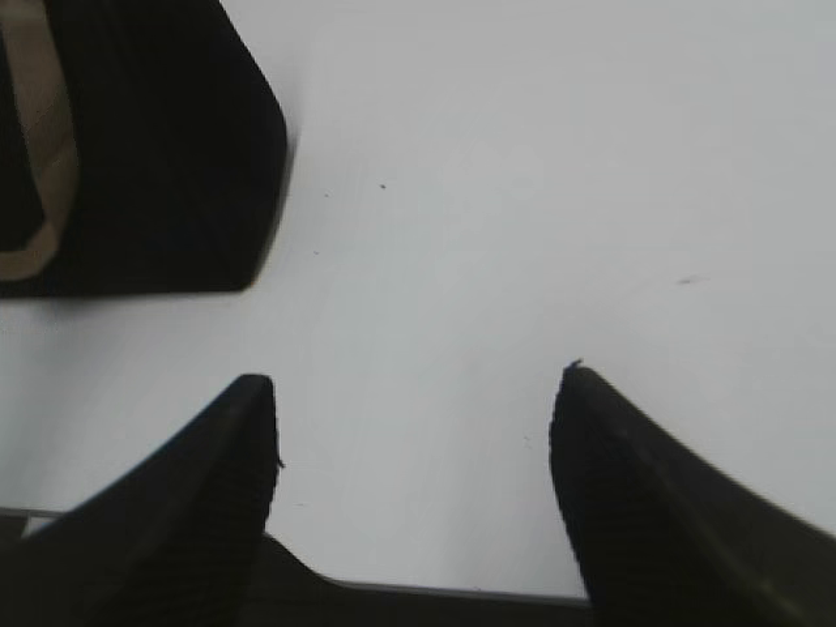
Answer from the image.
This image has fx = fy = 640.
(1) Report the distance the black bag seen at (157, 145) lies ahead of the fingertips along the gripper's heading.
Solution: 24.3 cm
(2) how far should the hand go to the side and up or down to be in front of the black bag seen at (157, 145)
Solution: left: 13.0 cm / up: 0.2 cm
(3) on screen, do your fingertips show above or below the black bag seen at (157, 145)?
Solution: below
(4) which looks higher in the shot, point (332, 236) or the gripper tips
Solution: point (332, 236)
